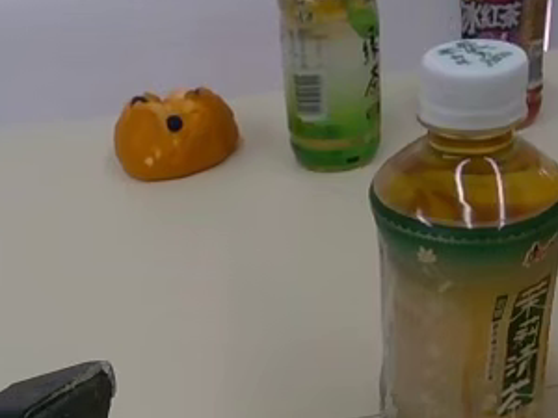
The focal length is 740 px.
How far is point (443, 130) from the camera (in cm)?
20.7
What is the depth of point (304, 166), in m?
0.51
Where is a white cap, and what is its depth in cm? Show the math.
Position in the image: (473, 80)
Edge pixels: (421, 85), (527, 85)
Size in pixels = 527 − 421 = 106 px
Actual size ≈ 2.9 cm
Distance = focal length × actual size ÷ size in pixels = 740 × 2.9 ÷ 106 = 20.2 cm
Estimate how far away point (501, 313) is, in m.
0.22
